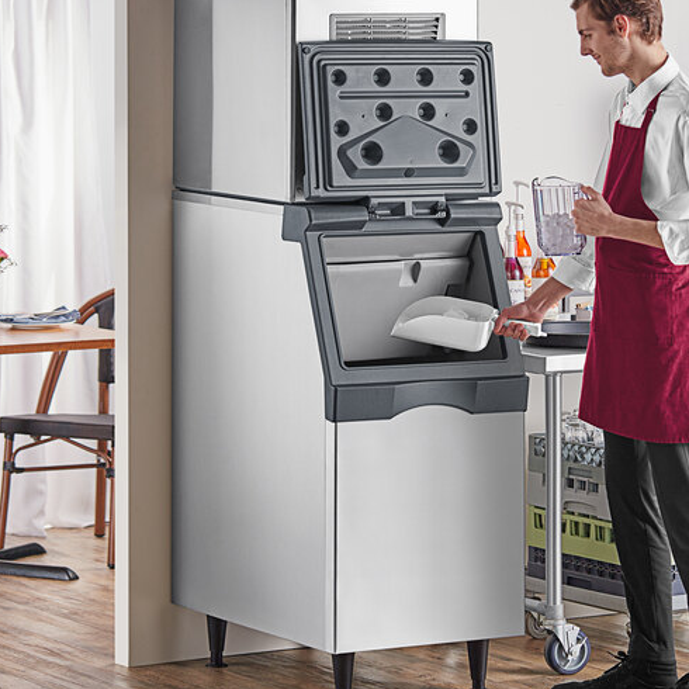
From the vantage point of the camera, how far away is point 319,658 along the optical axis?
6878mm

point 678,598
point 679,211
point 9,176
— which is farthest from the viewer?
point 9,176

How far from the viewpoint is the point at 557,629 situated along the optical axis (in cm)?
657

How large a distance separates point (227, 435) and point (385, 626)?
0.67 meters

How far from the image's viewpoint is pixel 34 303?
31.8 ft

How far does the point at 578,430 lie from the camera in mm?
7159

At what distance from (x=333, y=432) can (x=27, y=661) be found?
1326mm

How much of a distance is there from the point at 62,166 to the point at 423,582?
13.2 ft

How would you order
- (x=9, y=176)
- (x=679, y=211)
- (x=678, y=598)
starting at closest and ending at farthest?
(x=679, y=211), (x=678, y=598), (x=9, y=176)

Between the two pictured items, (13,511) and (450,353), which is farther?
(13,511)

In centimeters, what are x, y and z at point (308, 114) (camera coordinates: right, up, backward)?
(-7, 46, -590)

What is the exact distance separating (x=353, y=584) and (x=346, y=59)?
1.06 metres

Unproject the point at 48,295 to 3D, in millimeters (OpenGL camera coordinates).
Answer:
(-987, 162, -9809)

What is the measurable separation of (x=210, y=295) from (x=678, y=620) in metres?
1.67

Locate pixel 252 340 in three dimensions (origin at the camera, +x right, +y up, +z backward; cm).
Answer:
(-20, 1, -629)

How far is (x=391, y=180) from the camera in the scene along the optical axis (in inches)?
236

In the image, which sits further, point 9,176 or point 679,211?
point 9,176

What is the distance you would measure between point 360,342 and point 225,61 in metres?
0.68

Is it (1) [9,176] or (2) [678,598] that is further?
(1) [9,176]

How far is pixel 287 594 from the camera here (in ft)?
20.3

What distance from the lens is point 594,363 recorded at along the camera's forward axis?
597cm

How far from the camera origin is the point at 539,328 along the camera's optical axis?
601cm

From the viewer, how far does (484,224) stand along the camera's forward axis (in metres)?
6.25
